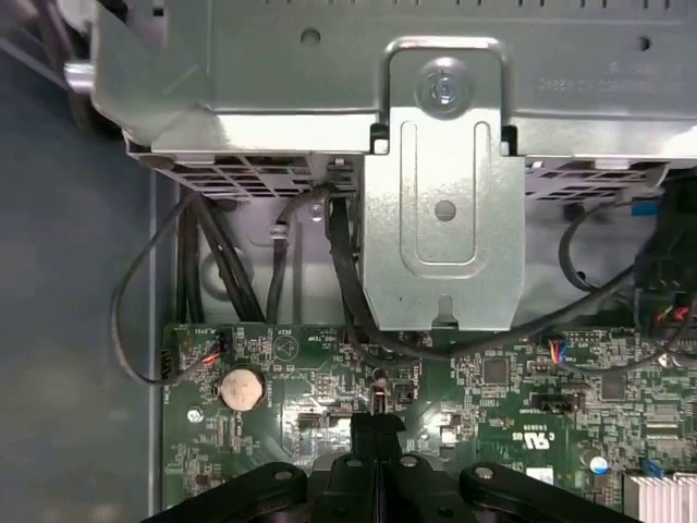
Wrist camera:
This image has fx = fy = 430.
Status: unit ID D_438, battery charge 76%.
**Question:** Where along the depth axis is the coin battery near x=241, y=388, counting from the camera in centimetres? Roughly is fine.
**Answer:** 20cm

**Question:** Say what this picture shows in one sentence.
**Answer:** A black gripper is positioned over a green circuit board inside an opened electronic device with metal parts and dark cables.

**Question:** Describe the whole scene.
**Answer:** The inside of an electronic device is seen from above, with a silver metal housing at the top and a green circuit board below it. Dark cables run between them, and a metal bracket extends down from the housing. A black gripper reaches in from the bottom edge.

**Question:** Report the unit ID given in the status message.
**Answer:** The unit ID is D_438.

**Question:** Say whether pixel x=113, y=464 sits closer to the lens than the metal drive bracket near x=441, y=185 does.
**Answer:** no

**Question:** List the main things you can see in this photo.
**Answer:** Green circuit board, metal chassis, metal bracket, black cables, black gripper

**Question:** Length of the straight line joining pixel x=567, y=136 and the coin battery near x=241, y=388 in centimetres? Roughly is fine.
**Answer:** 17cm

